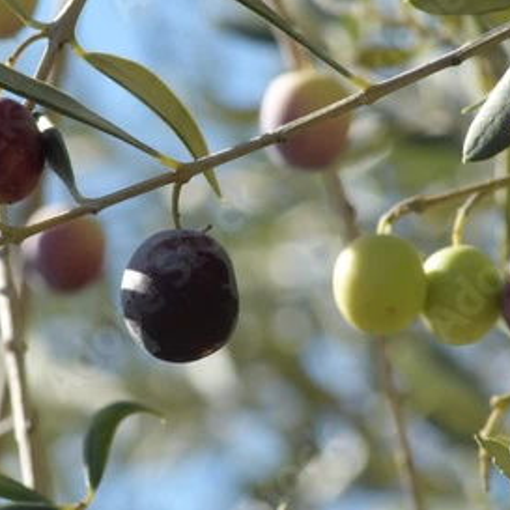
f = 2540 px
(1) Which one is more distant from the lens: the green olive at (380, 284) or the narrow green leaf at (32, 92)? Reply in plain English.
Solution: I think the green olive.
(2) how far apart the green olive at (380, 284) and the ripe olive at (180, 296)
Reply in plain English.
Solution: About 7.6 cm apart.
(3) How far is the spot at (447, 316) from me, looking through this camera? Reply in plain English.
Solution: I'd say 46.7 cm.
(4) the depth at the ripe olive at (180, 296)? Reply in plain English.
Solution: That's 39.6 cm.
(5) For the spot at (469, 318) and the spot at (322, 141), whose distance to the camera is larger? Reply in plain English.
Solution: It would be the spot at (322, 141).
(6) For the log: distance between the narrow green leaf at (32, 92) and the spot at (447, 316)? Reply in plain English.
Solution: approx 12.2 cm
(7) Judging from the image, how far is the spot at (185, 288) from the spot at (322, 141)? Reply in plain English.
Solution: roughly 17.9 cm
